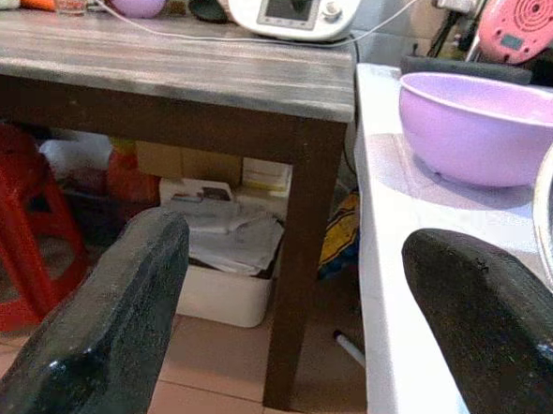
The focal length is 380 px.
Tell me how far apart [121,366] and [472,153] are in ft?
0.839

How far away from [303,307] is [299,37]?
51.7 cm

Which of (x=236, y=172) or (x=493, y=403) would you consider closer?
(x=493, y=403)

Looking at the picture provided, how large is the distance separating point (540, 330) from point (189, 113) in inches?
18.05

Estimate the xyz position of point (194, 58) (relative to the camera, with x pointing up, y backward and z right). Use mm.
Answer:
(224, -571, -123)

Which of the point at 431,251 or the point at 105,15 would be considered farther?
the point at 105,15

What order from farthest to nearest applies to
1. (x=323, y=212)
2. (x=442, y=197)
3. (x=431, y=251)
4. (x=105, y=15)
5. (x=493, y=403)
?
(x=105, y=15)
(x=323, y=212)
(x=442, y=197)
(x=431, y=251)
(x=493, y=403)

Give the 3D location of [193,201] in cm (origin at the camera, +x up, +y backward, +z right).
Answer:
(1.4, -102.0, -22.1)

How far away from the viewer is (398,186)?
28.0 cm

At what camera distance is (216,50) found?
0.651 m

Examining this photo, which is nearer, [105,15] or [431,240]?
[431,240]

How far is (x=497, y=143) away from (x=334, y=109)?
224 mm

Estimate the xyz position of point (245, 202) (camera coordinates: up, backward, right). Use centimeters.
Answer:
(1.2, -103.3, -8.4)

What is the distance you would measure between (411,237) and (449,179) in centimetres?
21.0

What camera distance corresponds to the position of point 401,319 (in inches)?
6.59

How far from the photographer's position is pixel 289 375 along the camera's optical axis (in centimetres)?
77.6

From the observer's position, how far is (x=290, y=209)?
1.792ft

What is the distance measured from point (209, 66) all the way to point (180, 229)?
497mm

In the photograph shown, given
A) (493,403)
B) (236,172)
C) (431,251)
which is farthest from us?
(236,172)

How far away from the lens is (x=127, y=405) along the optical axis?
0.066 metres

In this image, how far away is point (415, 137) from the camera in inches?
11.18

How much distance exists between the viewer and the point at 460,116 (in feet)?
0.797

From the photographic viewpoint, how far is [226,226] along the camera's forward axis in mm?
953
